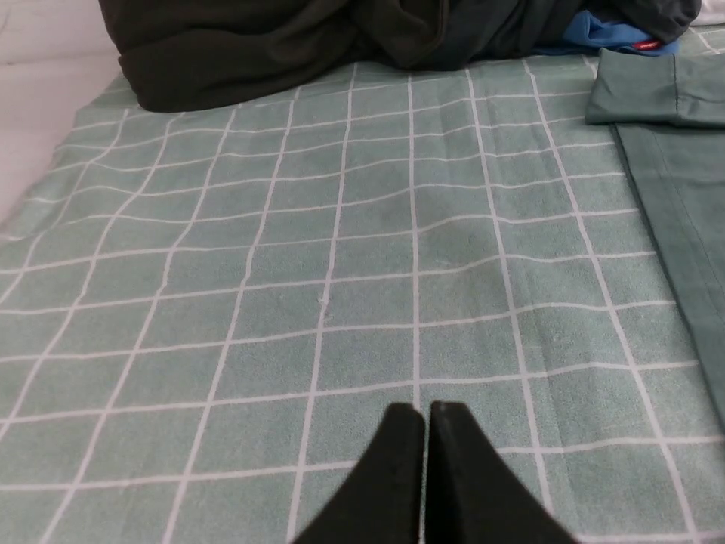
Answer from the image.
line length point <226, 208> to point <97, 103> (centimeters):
24.6
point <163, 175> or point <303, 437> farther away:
point <163, 175>
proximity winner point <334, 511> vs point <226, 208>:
point <334, 511>
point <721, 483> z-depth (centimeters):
23.6
